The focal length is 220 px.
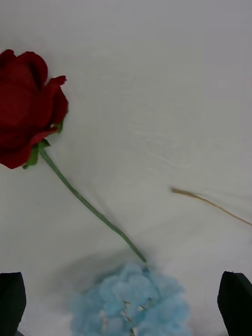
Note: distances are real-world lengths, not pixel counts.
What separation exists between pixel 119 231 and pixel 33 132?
0.189 metres

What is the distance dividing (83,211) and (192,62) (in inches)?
7.99

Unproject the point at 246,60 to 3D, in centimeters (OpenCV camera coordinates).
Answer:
(12.8, -11.5, 23.4)

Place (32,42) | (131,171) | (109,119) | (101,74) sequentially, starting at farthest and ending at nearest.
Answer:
1. (131,171)
2. (109,119)
3. (101,74)
4. (32,42)

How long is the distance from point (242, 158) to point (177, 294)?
0.201m

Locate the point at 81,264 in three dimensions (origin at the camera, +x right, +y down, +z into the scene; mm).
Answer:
(-62, 137, 304)

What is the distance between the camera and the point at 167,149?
25.7cm

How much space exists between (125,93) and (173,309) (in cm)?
26.8

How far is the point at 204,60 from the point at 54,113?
0.527ft

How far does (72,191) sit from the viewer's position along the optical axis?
9.78 inches

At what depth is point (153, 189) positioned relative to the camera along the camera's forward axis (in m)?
0.277

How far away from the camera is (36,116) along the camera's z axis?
5.85 inches

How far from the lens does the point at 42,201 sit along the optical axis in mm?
244

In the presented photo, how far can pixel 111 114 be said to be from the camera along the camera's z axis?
0.726ft

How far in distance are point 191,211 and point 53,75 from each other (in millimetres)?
245

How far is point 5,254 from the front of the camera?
263 millimetres

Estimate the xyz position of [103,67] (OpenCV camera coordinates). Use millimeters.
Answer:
(-21, -92, 200)

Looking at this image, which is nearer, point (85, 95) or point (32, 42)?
point (32, 42)

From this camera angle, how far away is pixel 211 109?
0.249m

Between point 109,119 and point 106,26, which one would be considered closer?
point 106,26

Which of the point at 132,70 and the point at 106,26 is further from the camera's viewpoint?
the point at 132,70

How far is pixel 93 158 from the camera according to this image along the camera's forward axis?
237 millimetres

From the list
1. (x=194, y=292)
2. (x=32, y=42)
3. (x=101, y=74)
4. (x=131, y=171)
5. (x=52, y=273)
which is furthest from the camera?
(x=194, y=292)
